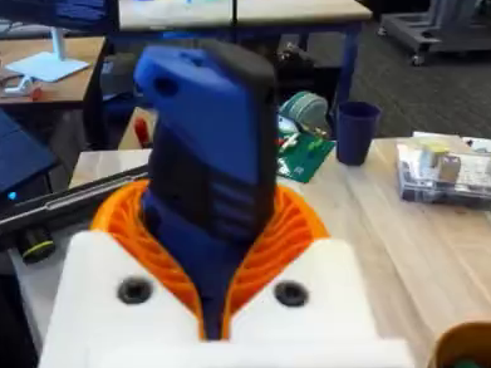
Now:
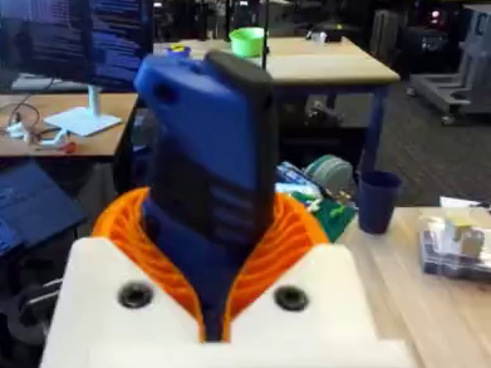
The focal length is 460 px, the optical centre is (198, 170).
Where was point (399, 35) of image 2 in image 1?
out of view
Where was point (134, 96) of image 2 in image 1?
[101, 41]
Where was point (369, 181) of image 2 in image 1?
[347, 111]
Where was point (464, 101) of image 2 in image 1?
[433, 39]
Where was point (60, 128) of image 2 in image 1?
[24, 75]
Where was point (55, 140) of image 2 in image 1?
[20, 86]
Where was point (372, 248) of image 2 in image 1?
[350, 178]
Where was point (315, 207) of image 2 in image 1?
[293, 142]
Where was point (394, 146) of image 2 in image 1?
[366, 86]
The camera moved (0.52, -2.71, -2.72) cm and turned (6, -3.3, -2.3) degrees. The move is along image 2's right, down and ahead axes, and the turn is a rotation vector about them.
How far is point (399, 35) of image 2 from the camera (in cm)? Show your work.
Same point in image 1: out of view, so can't triangulate
Estimated depth: about 433.3 cm
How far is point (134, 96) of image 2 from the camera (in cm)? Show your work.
Same point in image 1: (101, 41)
Lens distortion: small
Without the rotation = (101, 41) rotated by (-6, 3.3, 2.3) degrees = (134, 90)
Shift in y = 90 - 96 = -6 px, too small to triangulate
Estimated depth: about 191.0 cm
